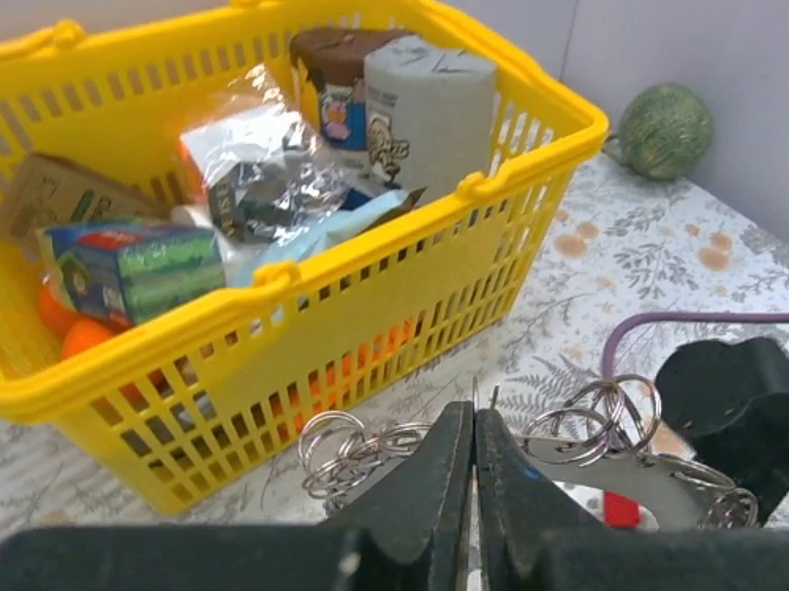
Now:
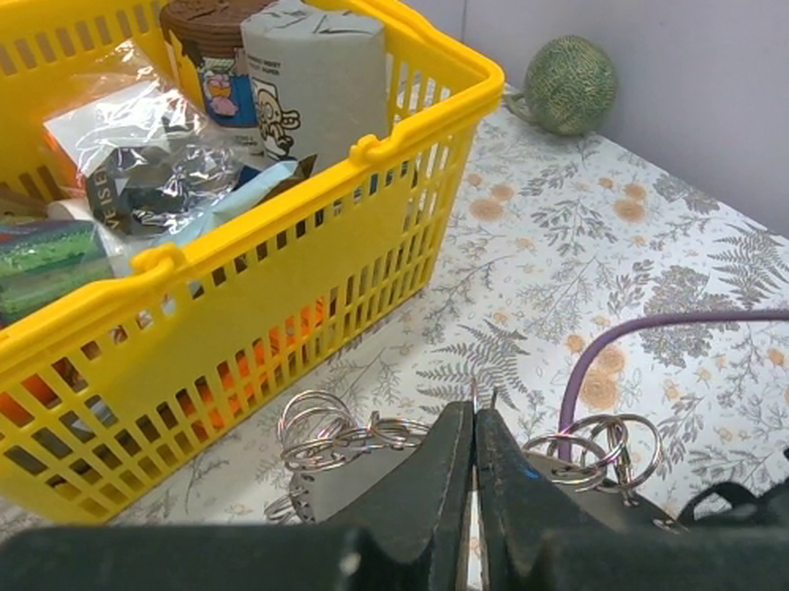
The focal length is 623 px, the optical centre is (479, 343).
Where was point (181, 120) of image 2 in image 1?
[298, 141]
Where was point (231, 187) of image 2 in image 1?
[337, 206]
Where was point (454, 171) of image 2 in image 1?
[548, 209]
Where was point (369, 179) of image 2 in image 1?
[470, 213]
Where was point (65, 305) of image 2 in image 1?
[194, 309]
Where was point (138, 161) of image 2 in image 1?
[257, 176]
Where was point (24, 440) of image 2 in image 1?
[138, 424]
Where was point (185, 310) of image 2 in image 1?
[290, 320]
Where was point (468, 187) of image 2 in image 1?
[555, 222]
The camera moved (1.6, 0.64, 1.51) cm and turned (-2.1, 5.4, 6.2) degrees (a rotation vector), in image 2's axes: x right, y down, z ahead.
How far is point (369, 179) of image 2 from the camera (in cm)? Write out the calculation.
Same point in image 1: (470, 213)
Lens distortion: small
Without the rotation = (470, 213) rotated by (2.1, -5.4, -6.2) degrees = (395, 193)
Parallax in x = 395 − 369 = 26 px
Pixels from centre = 395 − 479 = -84 px
Depth = (focal length × move right − pixels from centre × move ahead) / parallax = (623 × 1.6 − (-84) × 1.51) / 26 = (996.8 − (-126.84)) / 26 = 1123.64 / 26 = 43.2 cm
